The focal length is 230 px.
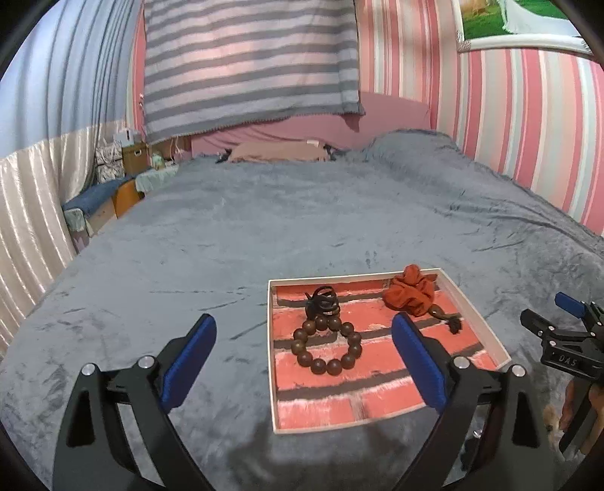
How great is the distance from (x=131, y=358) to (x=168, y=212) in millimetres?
567

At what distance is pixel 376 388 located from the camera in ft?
0.783

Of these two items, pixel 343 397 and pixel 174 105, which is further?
pixel 174 105

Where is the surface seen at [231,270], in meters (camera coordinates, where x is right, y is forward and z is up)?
(-0.141, 0.441, -0.045)

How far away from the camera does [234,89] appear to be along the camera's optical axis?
54.15 inches

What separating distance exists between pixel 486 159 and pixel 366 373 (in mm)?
1582

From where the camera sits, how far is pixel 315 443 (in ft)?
0.588

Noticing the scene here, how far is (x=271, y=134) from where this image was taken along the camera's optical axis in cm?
159.1

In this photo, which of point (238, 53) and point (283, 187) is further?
point (238, 53)

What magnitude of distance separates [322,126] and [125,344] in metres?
1.762

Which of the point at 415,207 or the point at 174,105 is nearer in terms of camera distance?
the point at 415,207

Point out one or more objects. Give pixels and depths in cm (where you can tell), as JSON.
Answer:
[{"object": "orange scrunchie", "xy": [409, 290], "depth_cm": 34.4}, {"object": "shallow white-rimmed tray", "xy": [270, 340], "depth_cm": 27.2}, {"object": "grey plush blanket", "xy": [264, 227], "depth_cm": 60.8}, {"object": "black hair clip", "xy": [322, 301], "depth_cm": 33.0}, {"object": "brown bead bracelet", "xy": [327, 346]}]

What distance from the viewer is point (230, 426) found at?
0.626ft

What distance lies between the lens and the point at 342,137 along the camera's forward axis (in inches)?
64.43

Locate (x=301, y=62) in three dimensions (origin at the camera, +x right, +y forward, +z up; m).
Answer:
(-0.007, 1.310, 1.366)

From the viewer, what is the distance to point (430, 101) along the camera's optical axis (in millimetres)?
1548

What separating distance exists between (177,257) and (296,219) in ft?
1.097

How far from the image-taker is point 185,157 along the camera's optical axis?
162.1cm
